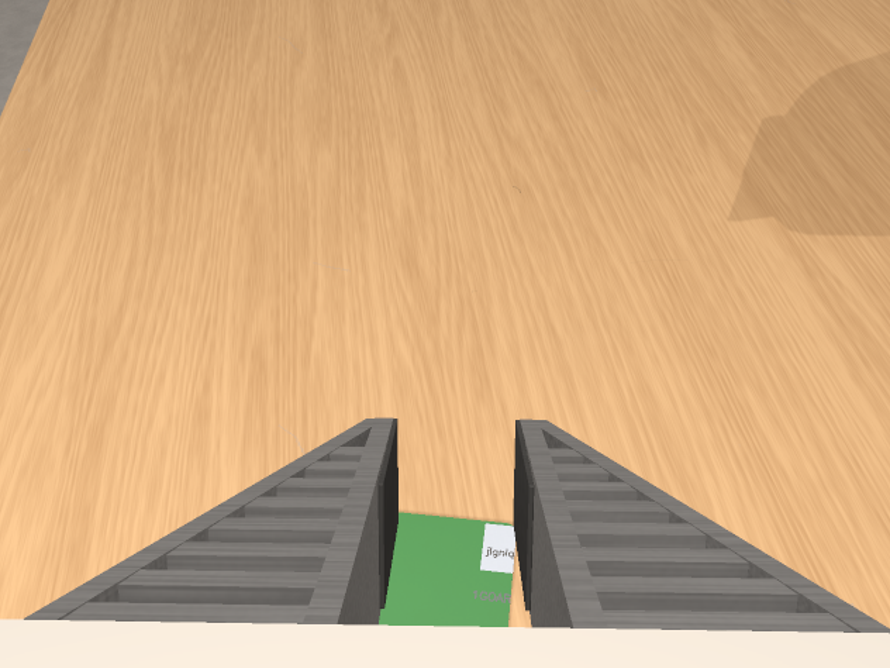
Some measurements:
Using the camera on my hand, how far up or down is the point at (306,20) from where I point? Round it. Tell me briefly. 5 in up in the tool frame.
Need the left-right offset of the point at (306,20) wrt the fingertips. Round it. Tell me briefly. Something like 3 in left.
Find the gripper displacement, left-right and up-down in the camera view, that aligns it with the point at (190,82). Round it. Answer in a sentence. That's 6 in left and 3 in up.
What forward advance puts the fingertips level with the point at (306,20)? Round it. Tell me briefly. 16 in in the pointing direction.
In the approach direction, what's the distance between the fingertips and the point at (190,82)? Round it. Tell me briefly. About 13 in, forward only.
